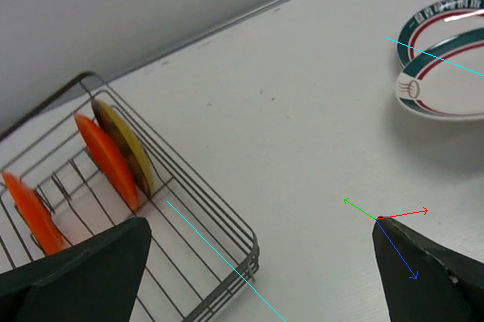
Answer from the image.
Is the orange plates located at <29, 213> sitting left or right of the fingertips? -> left
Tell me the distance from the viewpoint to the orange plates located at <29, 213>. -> 0.431 m
